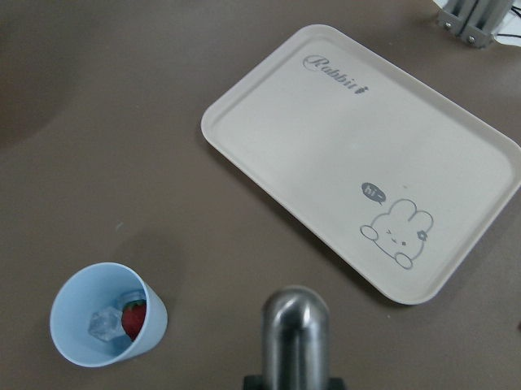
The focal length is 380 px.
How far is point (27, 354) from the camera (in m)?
0.356
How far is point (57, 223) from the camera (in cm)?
41.0
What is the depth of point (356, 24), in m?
0.496
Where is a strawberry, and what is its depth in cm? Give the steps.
Position in the image: (134, 310)
Opposite edges: (129, 336), (136, 300)
Span in pixels = √((136 − 129)² + (336 − 300)²) = 37 px
Real span ≈ 3.0 cm
Distance from the camera = focal length × real span / span in pixels = 380 × 3.0 / 37 = 30.8 cm
